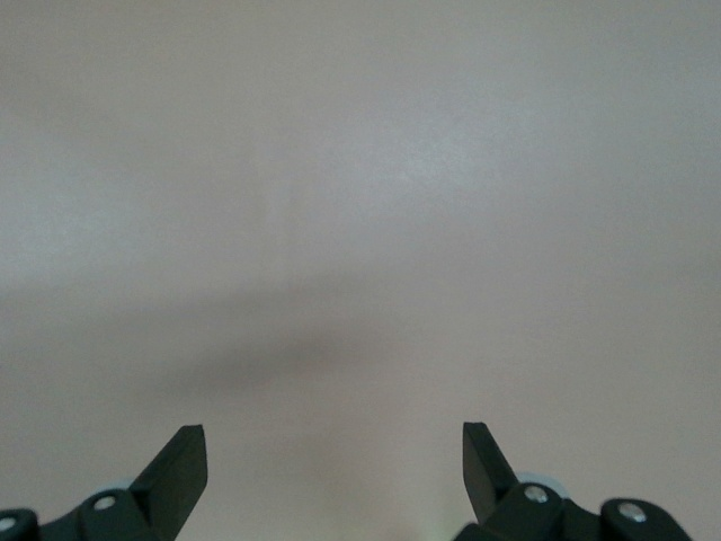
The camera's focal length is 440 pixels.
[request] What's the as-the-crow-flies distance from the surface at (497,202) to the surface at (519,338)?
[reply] 20.1 cm
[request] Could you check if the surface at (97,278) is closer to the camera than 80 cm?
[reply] yes
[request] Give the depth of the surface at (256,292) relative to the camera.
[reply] 62.9 cm
